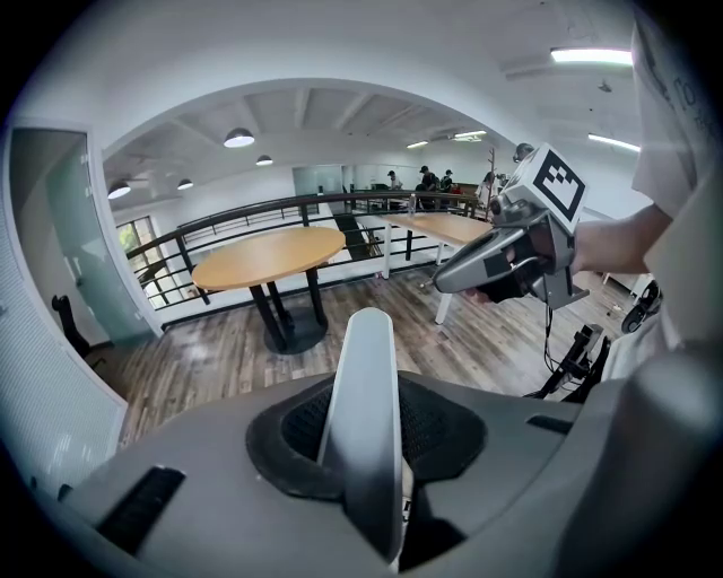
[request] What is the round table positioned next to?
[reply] The round table is next to a dark railing.
[request] By how much does the camera's distance to the point at (225,215) exceed its distance to the round wooden table at (266,251) in metres?
[reply] 0.39 m
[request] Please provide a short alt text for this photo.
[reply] A fisheye view of an indoor space with wooden tables by a railing and a hand-held device marked with a black-and-white pattern.
[request] Give me the range from the camera to pixel (227,298). Report lengths in metres.
[reply] 1.69 m
[request] Pick the nearer of pixel (414,203) and pixel (461,245).
[reply] Pixel (461,245)
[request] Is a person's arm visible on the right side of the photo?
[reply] Yes, it is.
[request] How much extra depth does pixel (359,291) have over pixel (290,346) in metres?
[reply] 0.63 m
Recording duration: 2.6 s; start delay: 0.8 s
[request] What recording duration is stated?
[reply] 2.6 s
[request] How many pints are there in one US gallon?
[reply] Eight pints.
